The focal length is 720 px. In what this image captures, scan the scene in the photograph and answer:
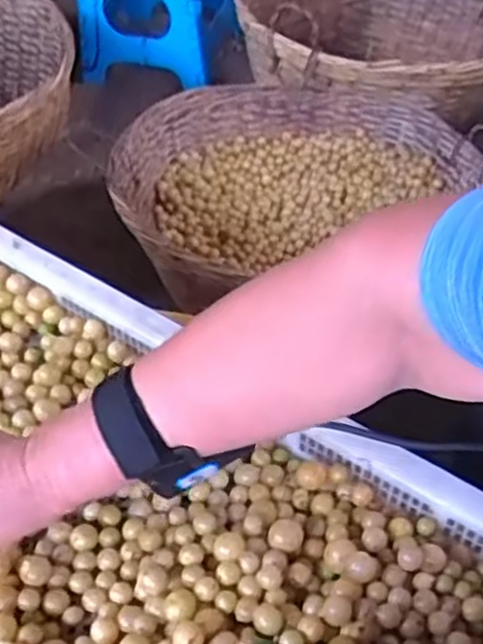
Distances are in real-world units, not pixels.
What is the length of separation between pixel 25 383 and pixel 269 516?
22.2 cm

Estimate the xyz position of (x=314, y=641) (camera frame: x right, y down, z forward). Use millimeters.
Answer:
(42, 185, 394)

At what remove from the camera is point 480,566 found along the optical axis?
0.436 meters

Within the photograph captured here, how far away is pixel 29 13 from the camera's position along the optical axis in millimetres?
1292

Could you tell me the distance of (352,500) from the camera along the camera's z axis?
472 millimetres

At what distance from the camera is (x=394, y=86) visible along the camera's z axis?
112.5cm

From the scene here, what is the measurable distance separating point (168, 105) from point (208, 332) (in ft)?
2.627

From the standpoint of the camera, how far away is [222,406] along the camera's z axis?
0.378m

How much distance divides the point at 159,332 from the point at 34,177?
0.816m

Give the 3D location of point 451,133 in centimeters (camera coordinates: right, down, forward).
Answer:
(31.1, -26.9, 107.4)

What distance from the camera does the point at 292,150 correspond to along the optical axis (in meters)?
1.179

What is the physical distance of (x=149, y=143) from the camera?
109.7 cm

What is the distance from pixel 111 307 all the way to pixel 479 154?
0.659m

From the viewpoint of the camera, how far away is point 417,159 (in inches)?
44.28

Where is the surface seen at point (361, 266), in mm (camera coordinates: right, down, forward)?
(59, -25, 349)

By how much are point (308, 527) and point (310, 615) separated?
0.223 feet

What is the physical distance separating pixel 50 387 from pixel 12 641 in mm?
198

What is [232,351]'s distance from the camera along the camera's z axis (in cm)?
37.4
